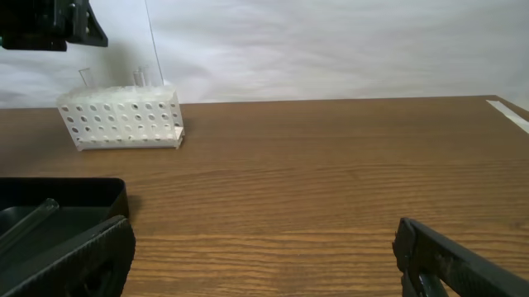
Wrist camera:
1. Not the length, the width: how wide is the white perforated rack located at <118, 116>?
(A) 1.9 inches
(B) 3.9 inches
B
